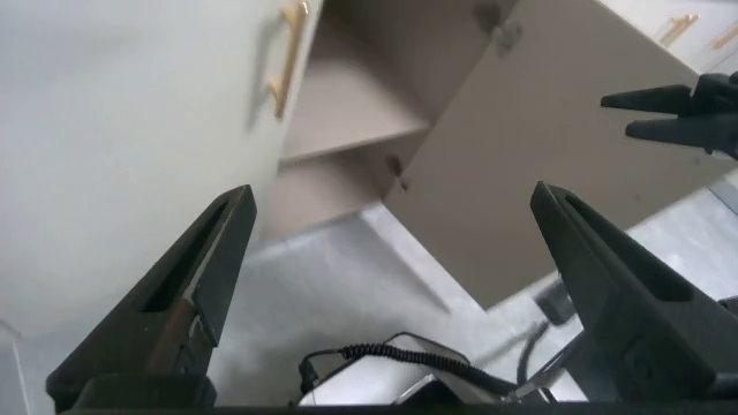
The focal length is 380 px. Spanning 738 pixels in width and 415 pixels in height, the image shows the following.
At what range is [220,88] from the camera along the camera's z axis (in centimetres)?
30.9

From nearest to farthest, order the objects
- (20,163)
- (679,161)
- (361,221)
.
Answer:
(20,163)
(679,161)
(361,221)

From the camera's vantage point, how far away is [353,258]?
3.249ft

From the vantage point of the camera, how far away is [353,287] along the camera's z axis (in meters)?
0.959

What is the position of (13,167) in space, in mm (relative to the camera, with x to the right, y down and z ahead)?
(-252, -32, 260)

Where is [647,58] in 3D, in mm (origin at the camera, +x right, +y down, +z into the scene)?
(371, -205, 490)

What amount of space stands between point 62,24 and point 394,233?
3.038 ft

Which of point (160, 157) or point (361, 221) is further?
point (361, 221)

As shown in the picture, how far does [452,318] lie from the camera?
1066 millimetres

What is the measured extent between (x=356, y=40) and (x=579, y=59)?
0.496 meters

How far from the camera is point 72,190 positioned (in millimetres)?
307

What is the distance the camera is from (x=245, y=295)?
32.65 inches

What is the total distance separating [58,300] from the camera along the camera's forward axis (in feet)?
1.424

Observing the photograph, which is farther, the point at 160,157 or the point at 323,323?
the point at 323,323

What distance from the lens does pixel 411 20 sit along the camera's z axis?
0.753m

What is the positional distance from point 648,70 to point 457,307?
768 millimetres

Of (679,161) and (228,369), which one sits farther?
(228,369)

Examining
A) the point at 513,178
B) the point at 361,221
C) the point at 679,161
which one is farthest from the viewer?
the point at 361,221

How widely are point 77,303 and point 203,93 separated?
1.179 ft

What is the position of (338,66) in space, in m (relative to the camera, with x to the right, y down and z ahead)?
(-0.065, -0.314, 0.800)

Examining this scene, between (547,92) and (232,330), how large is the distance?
0.751m

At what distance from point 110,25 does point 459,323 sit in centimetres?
103.9

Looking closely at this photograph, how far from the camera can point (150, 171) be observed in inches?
13.47
